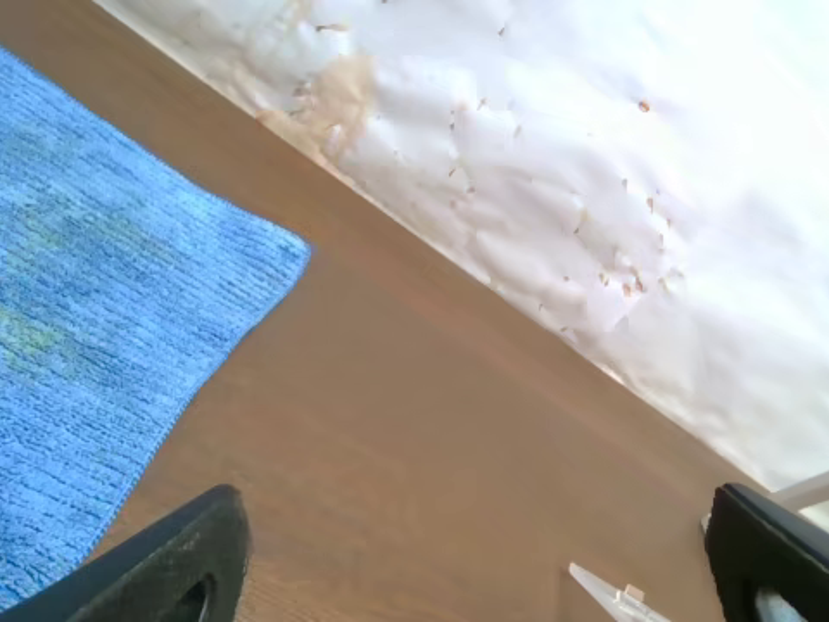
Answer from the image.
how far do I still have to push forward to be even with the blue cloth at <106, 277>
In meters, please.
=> 0.192 m more.
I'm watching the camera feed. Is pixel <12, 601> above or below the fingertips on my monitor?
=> In the photo, pixel <12, 601> is below the fingertips.
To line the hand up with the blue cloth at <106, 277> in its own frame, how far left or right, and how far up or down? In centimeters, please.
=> Go 20.5 cm left and 4.2 cm down.
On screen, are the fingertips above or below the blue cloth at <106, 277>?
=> In the photo, the fingertips are below the blue cloth at <106, 277>.
